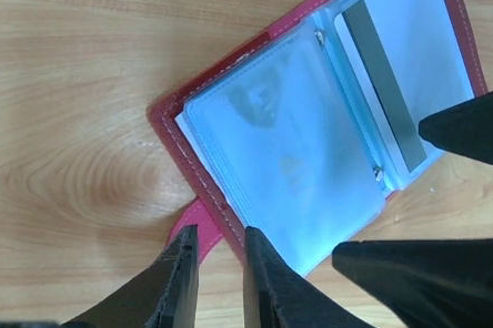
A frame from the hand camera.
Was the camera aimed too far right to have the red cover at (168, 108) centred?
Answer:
Yes
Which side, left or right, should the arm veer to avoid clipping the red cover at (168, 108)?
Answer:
Right
